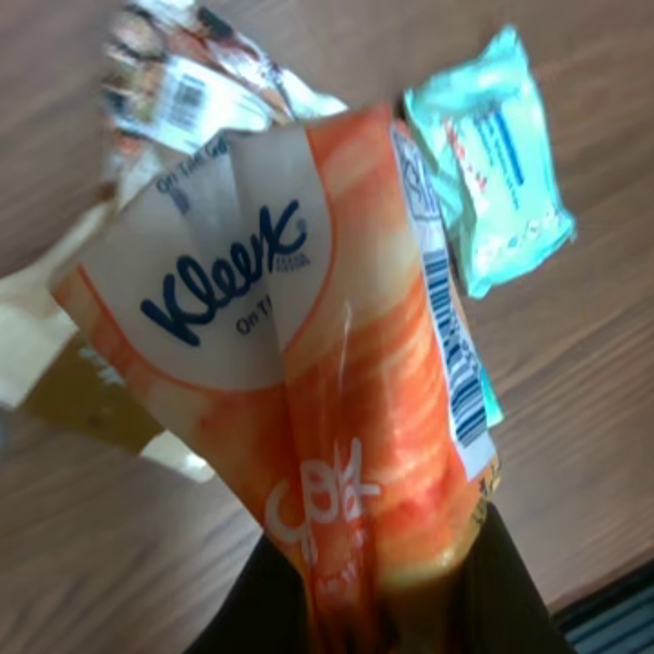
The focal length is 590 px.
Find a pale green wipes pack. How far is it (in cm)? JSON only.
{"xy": [475, 109], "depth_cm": 30.9}
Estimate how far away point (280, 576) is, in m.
0.062
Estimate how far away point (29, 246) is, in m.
0.299
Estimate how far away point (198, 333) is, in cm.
7.1
